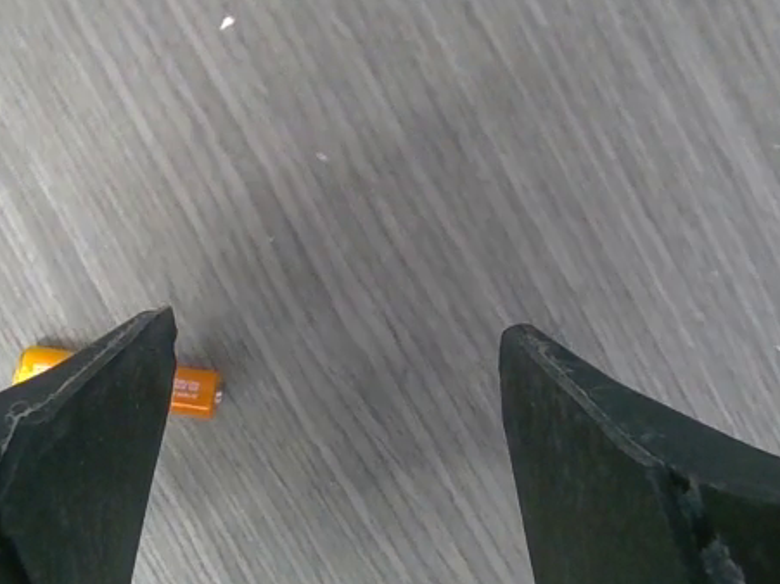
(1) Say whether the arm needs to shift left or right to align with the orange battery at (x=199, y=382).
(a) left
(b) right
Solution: (a) left
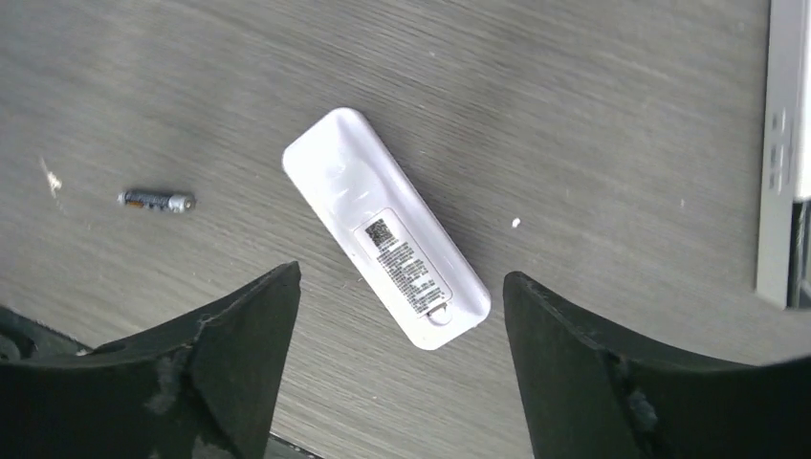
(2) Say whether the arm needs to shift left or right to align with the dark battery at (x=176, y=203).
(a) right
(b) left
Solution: (b) left
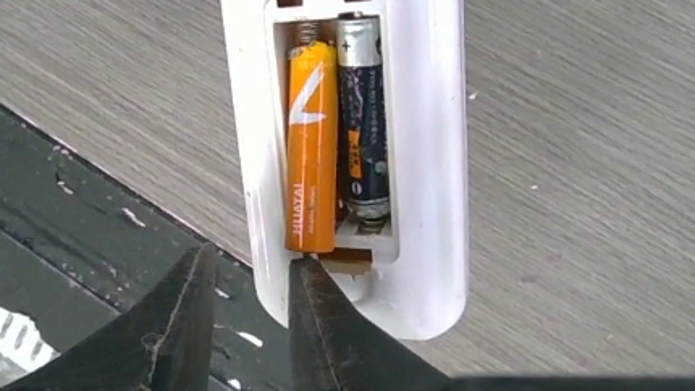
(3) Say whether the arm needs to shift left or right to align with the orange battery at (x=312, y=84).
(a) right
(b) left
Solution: (a) right
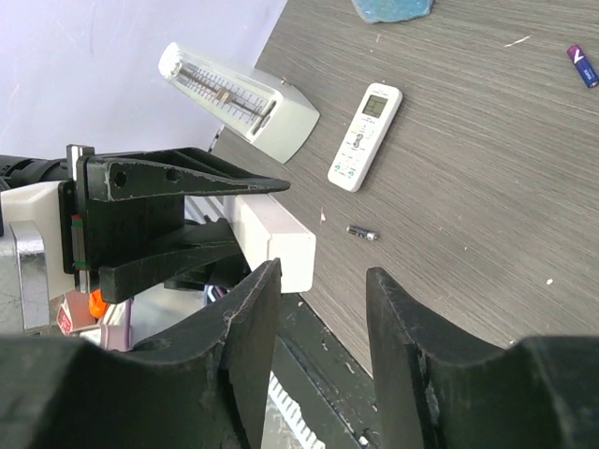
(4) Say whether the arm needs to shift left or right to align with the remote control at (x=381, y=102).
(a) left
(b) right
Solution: (b) right
